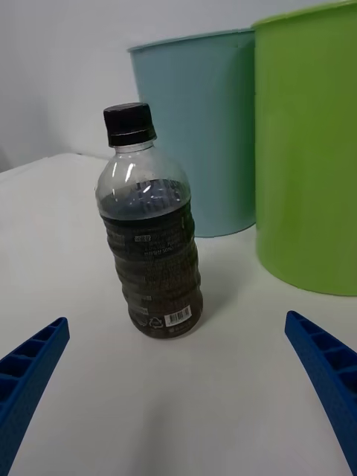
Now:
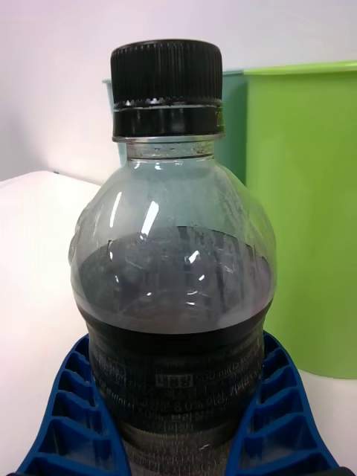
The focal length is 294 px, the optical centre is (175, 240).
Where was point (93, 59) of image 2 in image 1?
[109, 41]
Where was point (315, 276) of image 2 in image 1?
[312, 201]
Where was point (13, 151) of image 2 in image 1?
[34, 137]
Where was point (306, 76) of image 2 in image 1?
[296, 22]
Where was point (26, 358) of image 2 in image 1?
[68, 293]
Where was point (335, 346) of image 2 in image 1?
[332, 266]
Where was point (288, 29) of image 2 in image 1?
out of view
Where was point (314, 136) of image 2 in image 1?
[304, 74]
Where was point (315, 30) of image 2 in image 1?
out of view
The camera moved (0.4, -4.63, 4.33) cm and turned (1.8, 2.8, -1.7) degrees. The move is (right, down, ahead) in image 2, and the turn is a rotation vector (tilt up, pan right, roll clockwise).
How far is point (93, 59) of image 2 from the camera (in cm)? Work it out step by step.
In image 1: (109, 41)
Lens distortion: too large to triangulate
Estimated depth ≈ 52.4 cm
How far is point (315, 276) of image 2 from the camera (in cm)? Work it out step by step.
In image 1: (312, 201)
Lens distortion: small
Without the rotation = (312, 201) rotated by (-1.8, -2.8, 1.7) degrees = (295, 215)
Disparity in y = 215 - 276 = -61 px
Pixels from centre = 215 - 240 = -25 px
Depth = (focal length * move down - pixels from centre * move ahead) / disparity = (294 * (-4.63) - (-25) * 4.33) / (-61) = (-1361.22 - (-108.25)) / (-61) = -1252.97 / (-61) = 20.5 cm
